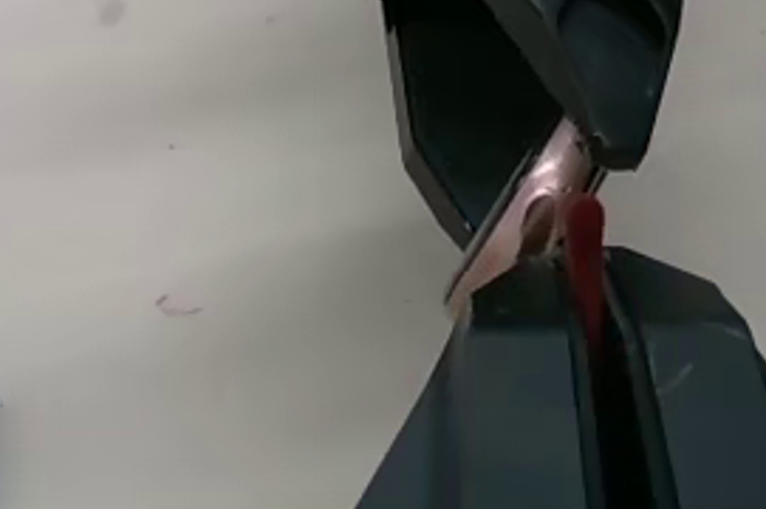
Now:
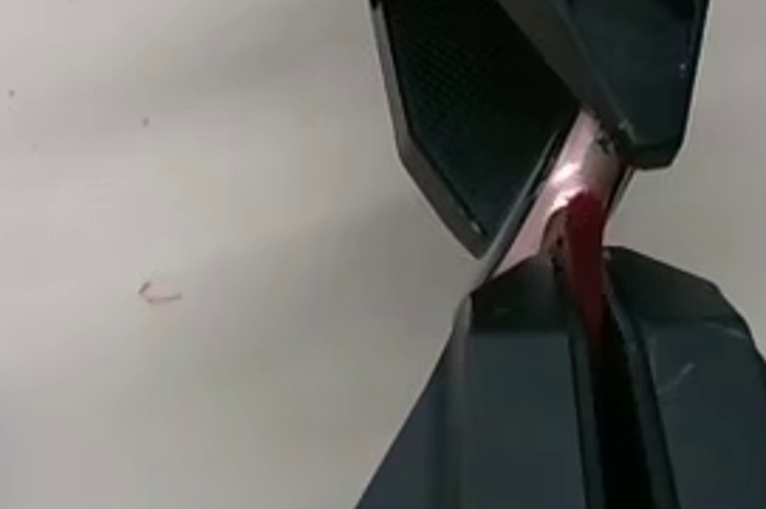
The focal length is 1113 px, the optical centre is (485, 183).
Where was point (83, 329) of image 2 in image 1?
[101, 336]
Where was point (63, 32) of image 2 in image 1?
[94, 58]
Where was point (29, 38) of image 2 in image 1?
[61, 62]
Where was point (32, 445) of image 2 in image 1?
[48, 442]
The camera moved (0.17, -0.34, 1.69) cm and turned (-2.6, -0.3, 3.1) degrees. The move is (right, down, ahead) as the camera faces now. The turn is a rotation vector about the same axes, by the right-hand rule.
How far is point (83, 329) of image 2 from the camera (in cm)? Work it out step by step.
Match in image 1: (101, 336)
Lens distortion: small
With the camera's turn undone = (101, 336) rotated by (2.6, 0.3, -3.1) degrees = (117, 305)
Parallax in x = 117 - 83 = 34 px
Pixels from centre = 117 - 485 = -368 px
Depth = (focal length · move right - pixels from centre · move ahead) / parallax = (1113 · 0.17 - (-368) · 1.69) / 34 = (189.21 - (-621.92)) / 34 = 811.13 / 34 = 23.9 cm
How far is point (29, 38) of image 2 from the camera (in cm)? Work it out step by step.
Match in image 1: (61, 62)
Lens distortion: small
With the camera's turn undone = (61, 62) rotated by (2.6, 0.3, -3.1) degrees = (58, 34)
Parallax in x = 58 - 29 = 29 px
Pixels from centre = 58 - 485 = -427 px
Depth = (focal length · move right - pixels from centre · move ahead) / parallax = (1113 · 0.17 - (-427) · 1.69) / 29 = (189.21 - (-721.63)) / 29 = 910.84 / 29 = 31.4 cm
